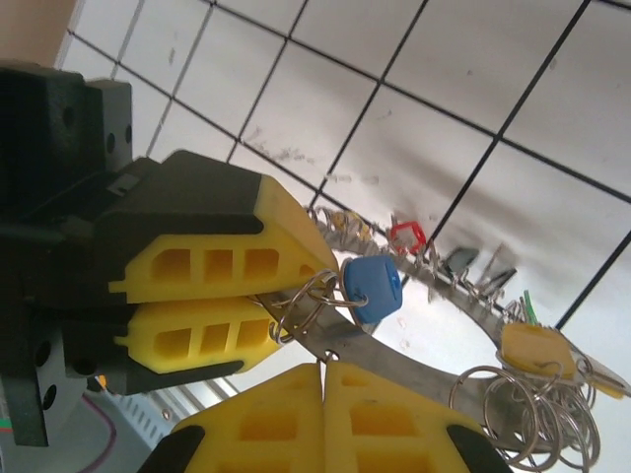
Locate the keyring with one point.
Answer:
(414,379)

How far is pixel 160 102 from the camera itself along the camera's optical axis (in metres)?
0.410

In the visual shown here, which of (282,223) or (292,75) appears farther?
(292,75)

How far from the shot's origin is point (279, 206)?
11.2 centimetres

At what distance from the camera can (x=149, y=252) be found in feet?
0.306

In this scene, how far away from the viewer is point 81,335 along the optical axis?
102mm

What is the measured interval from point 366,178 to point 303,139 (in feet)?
0.224

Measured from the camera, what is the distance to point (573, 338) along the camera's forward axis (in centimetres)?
25.1

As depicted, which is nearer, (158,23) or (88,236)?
(88,236)

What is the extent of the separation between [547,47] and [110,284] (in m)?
0.297

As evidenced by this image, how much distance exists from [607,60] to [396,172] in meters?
0.148

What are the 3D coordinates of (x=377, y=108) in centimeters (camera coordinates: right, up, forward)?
(4.9, 10.4, 30.8)

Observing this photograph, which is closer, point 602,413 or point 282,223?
point 282,223

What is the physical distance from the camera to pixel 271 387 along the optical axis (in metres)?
0.076

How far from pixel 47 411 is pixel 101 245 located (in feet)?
0.185

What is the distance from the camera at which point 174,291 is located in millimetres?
101

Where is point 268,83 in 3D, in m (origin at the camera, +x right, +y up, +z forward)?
(-0.042, 0.143, 0.352)

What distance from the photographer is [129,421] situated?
427mm
